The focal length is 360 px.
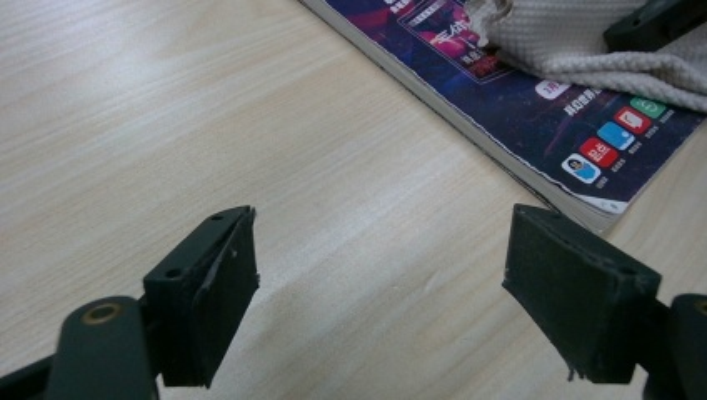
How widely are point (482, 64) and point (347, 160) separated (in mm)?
84

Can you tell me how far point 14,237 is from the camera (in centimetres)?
13.0

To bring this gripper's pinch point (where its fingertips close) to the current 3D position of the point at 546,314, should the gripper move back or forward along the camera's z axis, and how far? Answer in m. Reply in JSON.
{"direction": "back", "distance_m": 0.035}

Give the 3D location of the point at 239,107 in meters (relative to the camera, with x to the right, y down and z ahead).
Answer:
(-0.052, -0.042, 0.164)

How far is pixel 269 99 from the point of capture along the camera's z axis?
16.8 cm

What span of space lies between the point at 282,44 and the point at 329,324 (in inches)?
5.55

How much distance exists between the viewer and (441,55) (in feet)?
0.574

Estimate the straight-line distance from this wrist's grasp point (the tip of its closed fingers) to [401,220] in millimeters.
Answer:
28

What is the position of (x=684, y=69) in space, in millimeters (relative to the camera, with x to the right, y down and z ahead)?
(146, -58, 159)

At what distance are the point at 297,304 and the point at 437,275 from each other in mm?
50

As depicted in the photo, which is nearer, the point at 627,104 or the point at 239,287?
the point at 239,287

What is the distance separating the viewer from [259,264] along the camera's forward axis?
0.130 m

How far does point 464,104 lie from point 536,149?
0.035 meters

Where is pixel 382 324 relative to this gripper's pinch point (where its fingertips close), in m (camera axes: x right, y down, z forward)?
(0.000, 0.034, 0.008)

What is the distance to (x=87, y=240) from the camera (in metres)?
0.131

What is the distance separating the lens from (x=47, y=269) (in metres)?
0.125

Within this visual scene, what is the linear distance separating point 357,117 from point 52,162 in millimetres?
128

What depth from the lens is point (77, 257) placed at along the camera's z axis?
0.128 m

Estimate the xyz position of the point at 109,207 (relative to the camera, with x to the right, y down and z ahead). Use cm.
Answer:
(-9.4, 0.3, 13.8)

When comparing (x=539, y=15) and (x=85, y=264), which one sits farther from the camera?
(x=539, y=15)

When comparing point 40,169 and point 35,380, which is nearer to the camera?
point 35,380

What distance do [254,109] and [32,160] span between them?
0.299ft

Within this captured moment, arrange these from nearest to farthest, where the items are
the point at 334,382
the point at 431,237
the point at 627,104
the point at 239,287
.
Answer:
the point at 239,287
the point at 334,382
the point at 431,237
the point at 627,104

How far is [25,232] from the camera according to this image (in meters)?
0.131

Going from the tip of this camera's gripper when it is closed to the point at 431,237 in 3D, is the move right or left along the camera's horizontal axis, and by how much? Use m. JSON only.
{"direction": "right", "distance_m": 0.020}

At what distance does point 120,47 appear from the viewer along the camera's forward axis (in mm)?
180

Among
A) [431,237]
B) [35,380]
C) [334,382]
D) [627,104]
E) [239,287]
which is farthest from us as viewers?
[627,104]
